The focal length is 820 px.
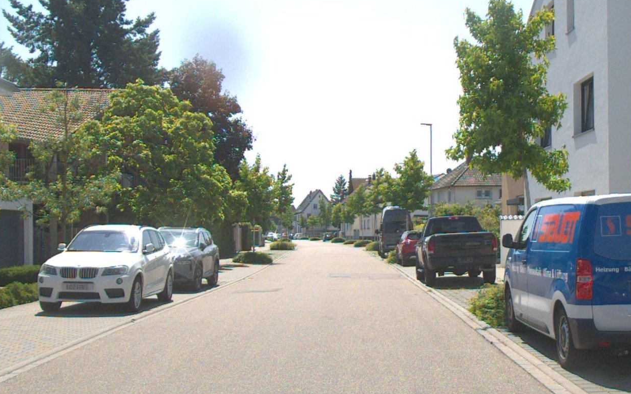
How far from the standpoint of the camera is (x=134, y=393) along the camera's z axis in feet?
26.3

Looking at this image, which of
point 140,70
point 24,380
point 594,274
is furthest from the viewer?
point 140,70

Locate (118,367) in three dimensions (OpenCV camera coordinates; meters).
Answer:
(-2.31, 1.91, 9.75)

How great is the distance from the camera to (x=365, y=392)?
7731 millimetres

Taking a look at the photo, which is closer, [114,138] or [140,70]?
[114,138]

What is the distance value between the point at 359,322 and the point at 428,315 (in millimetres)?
1805

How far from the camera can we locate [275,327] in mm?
13151

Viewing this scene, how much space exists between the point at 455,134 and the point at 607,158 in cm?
622

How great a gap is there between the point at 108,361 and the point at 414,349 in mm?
3847

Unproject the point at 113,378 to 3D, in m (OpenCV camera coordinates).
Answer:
(-2.19, 1.87, 8.98)

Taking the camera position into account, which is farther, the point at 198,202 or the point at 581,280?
the point at 198,202

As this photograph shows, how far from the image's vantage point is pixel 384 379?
8.47 metres

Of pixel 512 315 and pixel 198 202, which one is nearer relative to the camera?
pixel 512 315

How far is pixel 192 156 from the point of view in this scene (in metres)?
41.2

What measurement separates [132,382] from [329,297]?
34.9 ft

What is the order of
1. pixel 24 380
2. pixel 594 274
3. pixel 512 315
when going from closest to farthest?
pixel 594 274 → pixel 24 380 → pixel 512 315

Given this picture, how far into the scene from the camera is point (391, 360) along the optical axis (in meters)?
9.67

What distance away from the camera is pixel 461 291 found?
2114 centimetres

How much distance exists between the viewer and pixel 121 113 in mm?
38106

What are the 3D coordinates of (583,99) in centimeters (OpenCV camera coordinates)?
(738, -256, 2228)

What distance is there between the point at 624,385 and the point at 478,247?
48.4 ft

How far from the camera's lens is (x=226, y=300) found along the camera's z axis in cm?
1980

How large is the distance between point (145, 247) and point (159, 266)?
694mm
